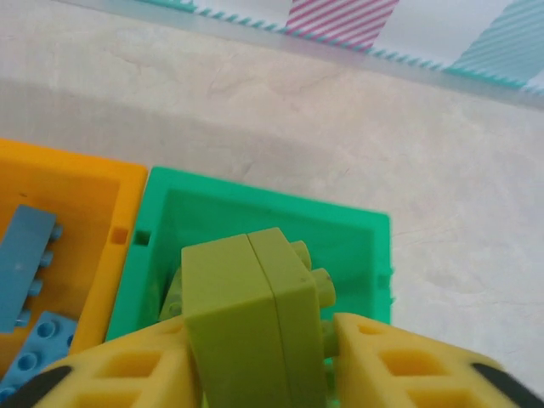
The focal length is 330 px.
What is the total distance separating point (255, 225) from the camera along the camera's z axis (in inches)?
6.99

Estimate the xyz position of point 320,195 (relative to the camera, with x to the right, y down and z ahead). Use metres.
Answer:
(0.041, -0.007, 0.255)

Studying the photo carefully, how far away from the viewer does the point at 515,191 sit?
0.958ft

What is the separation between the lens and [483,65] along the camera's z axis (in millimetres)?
336

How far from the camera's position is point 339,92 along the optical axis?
0.292 metres

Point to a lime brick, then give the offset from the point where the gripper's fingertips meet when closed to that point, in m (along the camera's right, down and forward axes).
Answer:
(247, 289), offset (-0.005, -0.016, -0.019)

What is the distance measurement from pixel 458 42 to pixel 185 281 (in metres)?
0.354

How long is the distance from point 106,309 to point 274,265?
0.088 metres

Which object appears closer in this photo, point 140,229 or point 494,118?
point 140,229

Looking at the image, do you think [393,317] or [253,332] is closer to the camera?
[253,332]

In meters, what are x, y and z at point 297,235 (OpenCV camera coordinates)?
(0.016, 0.017, 0.182)

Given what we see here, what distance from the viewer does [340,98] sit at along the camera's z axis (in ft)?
0.951

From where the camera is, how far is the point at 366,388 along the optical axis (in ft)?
0.205

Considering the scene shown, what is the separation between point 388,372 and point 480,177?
0.288 metres

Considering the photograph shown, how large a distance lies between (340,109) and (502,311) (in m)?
0.204

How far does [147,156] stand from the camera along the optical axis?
0.784 feet

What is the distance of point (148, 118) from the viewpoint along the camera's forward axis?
0.818ft

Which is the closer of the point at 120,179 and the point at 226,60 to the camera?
the point at 120,179
